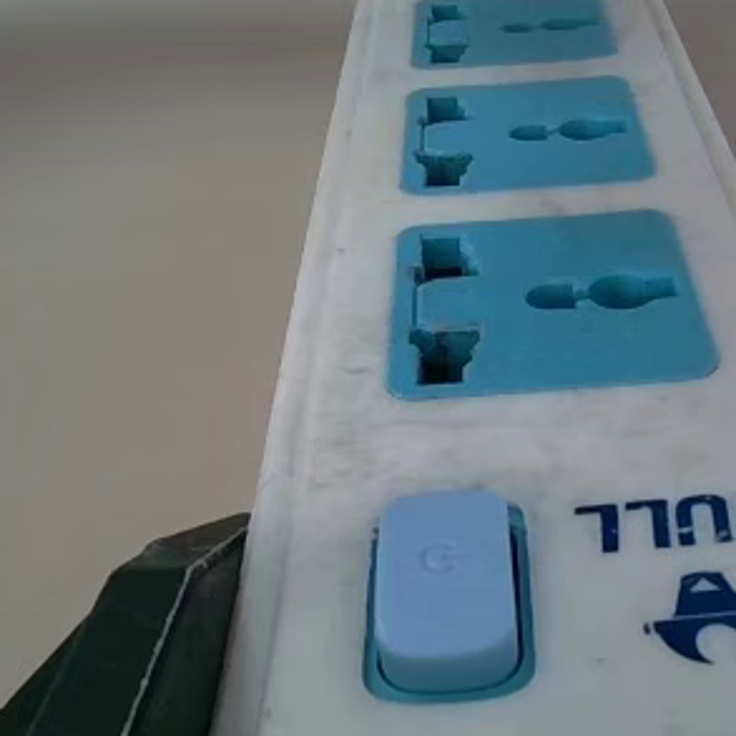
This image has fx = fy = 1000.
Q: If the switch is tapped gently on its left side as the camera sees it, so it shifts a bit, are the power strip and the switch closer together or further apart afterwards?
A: closer together
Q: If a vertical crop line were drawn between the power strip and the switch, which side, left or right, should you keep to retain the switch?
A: left
